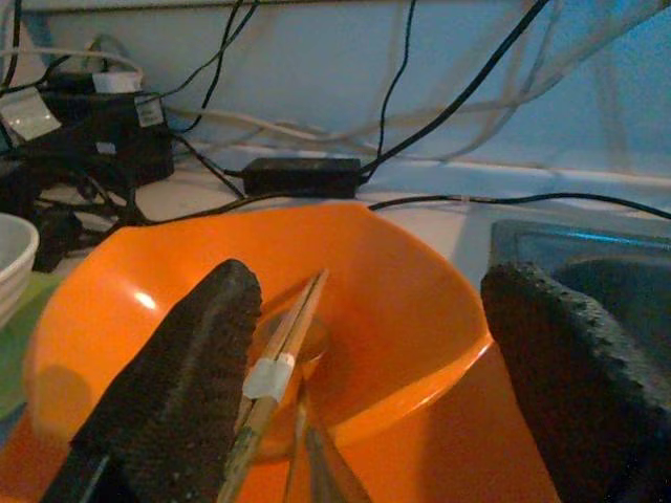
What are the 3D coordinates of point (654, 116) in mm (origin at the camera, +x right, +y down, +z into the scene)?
(293, -128, 384)

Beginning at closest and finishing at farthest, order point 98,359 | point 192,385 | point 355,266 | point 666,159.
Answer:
1. point 192,385
2. point 98,359
3. point 355,266
4. point 666,159

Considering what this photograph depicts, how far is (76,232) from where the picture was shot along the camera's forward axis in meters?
0.375

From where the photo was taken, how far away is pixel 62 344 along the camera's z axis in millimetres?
179

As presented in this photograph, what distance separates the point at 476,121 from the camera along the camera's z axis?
44.4 cm

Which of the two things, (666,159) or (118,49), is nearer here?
(666,159)

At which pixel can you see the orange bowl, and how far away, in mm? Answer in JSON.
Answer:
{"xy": [388, 303], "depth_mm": 238}

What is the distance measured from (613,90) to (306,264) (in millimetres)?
337

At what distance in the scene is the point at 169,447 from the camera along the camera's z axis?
0.192 ft

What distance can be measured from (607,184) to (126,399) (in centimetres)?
48.7

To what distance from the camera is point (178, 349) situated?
2.68 inches

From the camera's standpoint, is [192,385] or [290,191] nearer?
[192,385]

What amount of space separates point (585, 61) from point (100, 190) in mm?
476

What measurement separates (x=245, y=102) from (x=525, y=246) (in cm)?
36.9

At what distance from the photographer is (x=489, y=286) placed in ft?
0.339

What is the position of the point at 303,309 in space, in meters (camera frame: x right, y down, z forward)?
(-0.016, 0.027, 0.205)

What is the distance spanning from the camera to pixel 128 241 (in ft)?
0.815

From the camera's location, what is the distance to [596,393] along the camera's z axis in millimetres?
64
